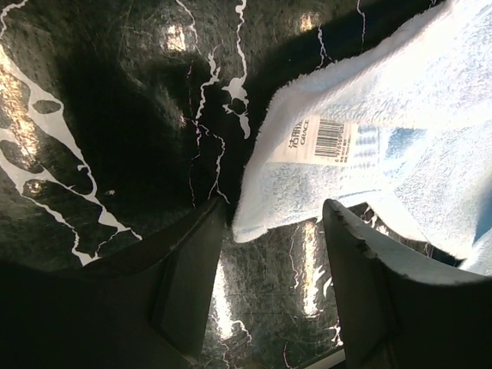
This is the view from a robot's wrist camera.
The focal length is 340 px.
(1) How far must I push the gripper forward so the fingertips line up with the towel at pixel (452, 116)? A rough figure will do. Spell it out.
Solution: three centimetres
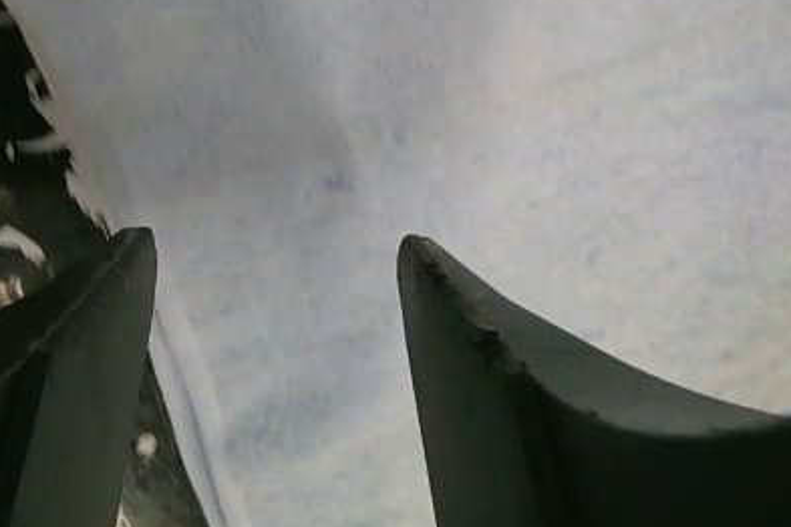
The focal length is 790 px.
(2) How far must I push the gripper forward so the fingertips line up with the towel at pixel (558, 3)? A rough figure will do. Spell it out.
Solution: six centimetres
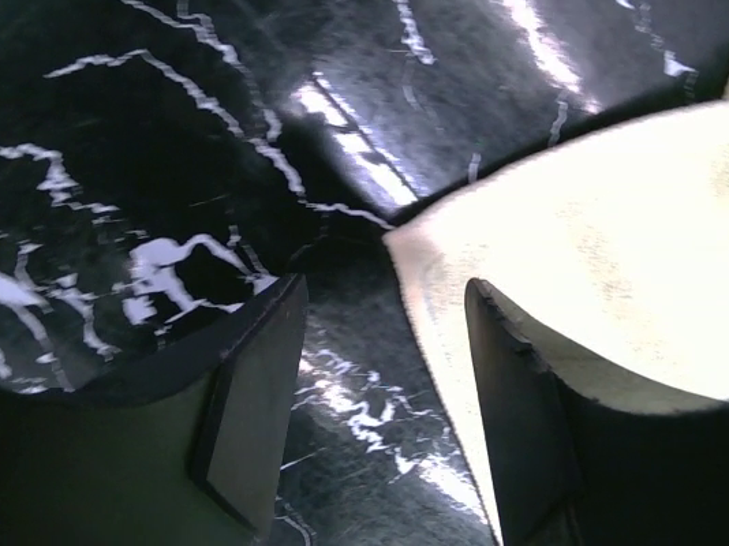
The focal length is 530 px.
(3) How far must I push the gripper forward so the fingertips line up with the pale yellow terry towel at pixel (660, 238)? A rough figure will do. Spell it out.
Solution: three centimetres
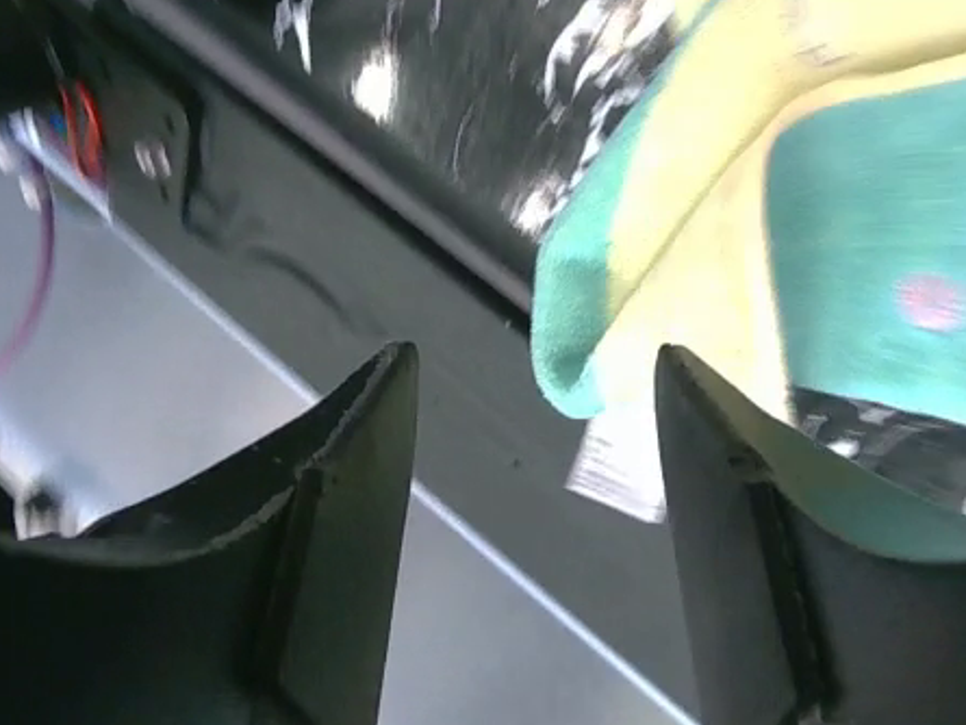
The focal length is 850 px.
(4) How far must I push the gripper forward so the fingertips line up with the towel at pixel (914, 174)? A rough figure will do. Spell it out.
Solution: six centimetres
